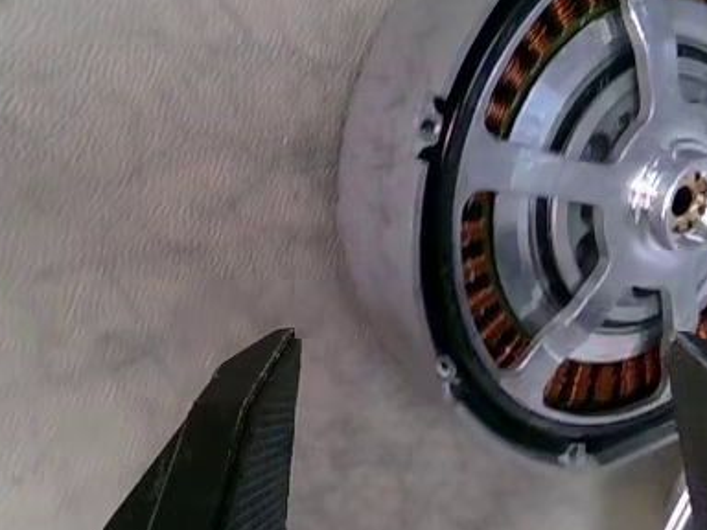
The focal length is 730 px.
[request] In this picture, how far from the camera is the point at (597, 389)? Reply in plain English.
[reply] The depth is 5.4 inches.
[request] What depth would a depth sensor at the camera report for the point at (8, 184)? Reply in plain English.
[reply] Looks like 4.2 inches.
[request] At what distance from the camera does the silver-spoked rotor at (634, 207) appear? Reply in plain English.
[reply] Around 4.7 inches.
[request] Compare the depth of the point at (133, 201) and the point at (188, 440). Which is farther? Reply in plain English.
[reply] The point at (133, 201) is more distant.
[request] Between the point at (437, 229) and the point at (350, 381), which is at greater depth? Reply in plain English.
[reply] I think the point at (350, 381).
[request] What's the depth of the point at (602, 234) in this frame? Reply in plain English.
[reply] It's 4.7 inches away.
